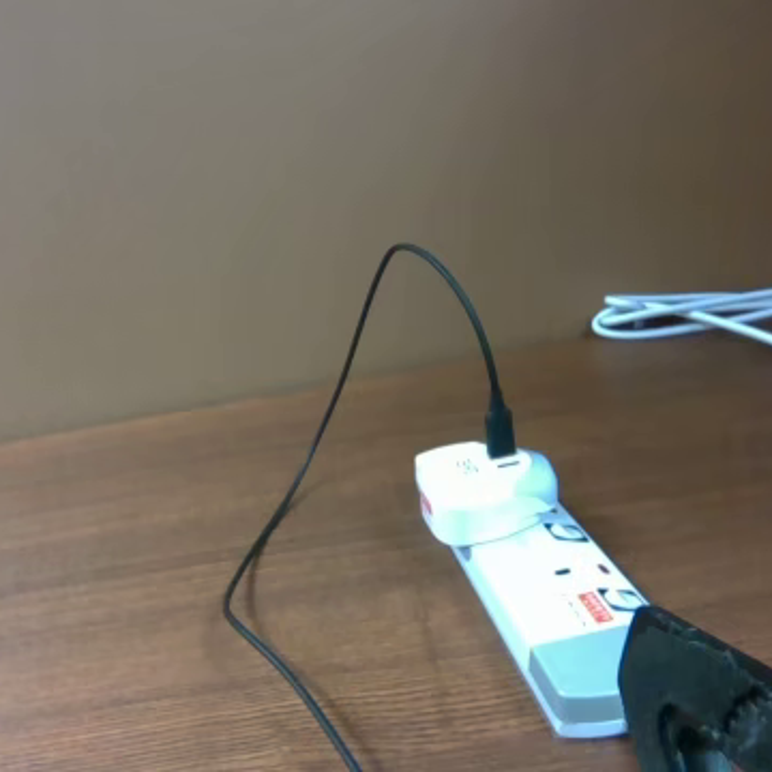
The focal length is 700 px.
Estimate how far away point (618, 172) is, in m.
0.584
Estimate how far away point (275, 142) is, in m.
0.554
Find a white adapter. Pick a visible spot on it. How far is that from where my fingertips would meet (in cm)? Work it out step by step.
Where the fingertips would meet: pixel (285, 639), depth ≈ 9.5 cm
White adapter: pixel (558, 597), depth ≈ 31.6 cm
Forward = object depth − fingertip depth = 31.6 − 9.5 = 22.1 cm
Right of the fingertips ≈ 12.4 cm
Down from the fingertips ≈ 6.2 cm
Distance = √(forward² + right² + down²) = √(22.1² + 12.4² + 6.2²) = 26.1 cm
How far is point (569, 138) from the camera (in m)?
0.570
